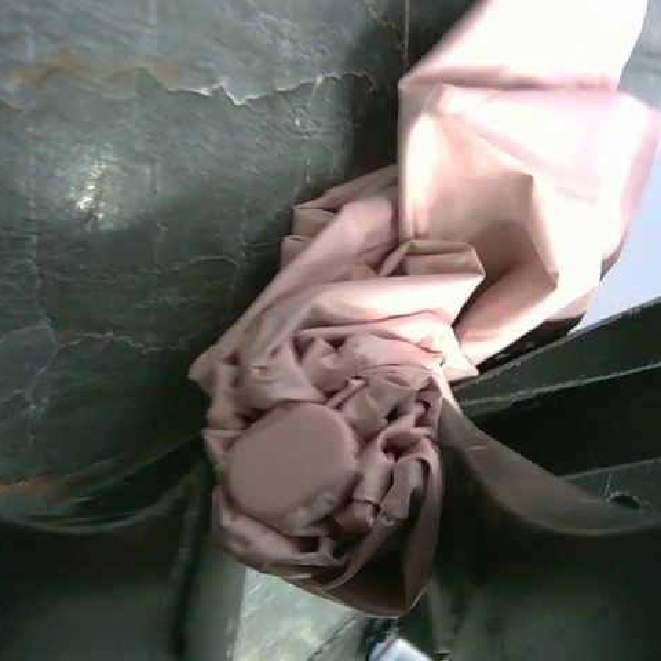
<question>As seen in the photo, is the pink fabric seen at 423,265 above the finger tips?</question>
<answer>yes</answer>
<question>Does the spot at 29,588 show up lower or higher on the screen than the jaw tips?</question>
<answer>lower</answer>
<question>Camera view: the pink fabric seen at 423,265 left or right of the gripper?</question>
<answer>right</answer>
